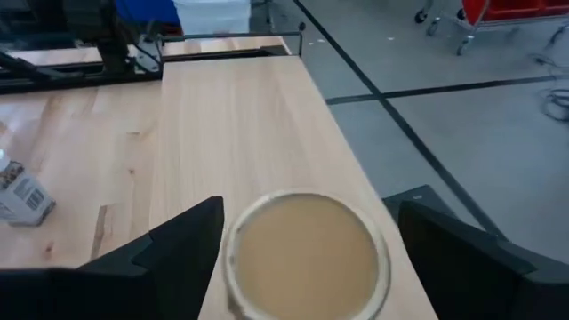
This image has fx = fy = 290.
* **lateral correction for the white-lidded spice jar at pixel (27, 201):** Left
* **fingertip plane to the white-lidded spice jar at pixel (27, 201):** 22.1 cm
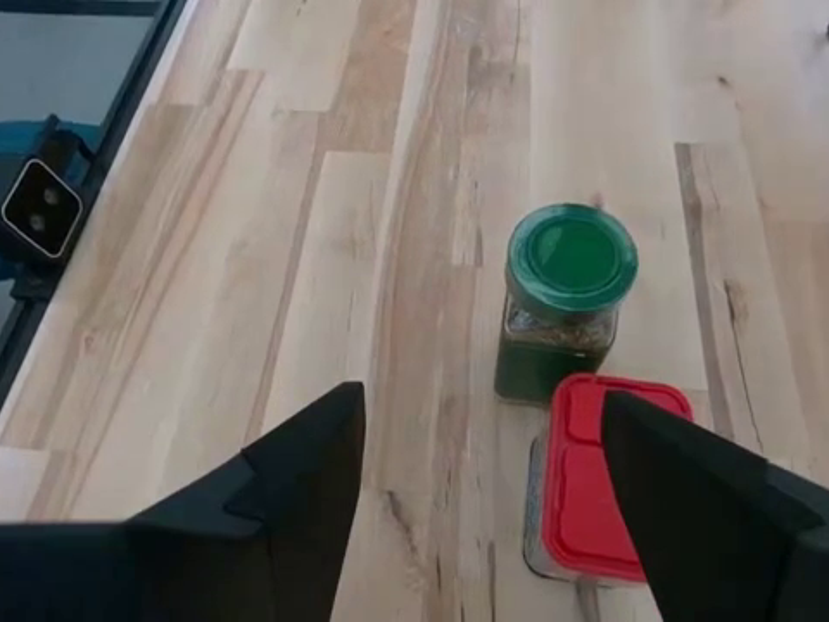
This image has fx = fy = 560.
* **lateral correction for the green-lidded jar:** Right
* **fingertip plane to the green-lidded jar:** 9.1 cm
